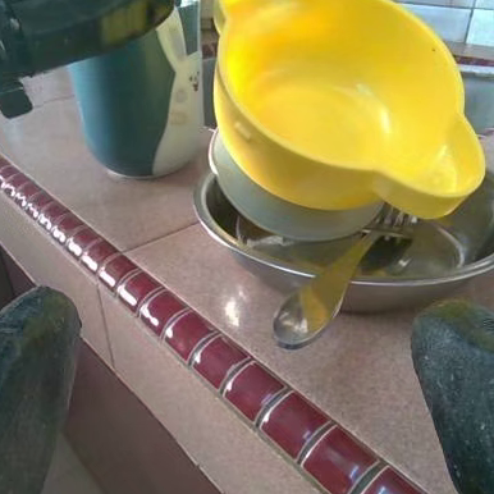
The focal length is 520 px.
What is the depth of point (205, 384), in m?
0.19
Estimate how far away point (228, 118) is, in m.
0.21
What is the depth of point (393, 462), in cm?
15.3
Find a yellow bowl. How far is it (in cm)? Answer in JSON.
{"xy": [339, 91], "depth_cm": 25.5}
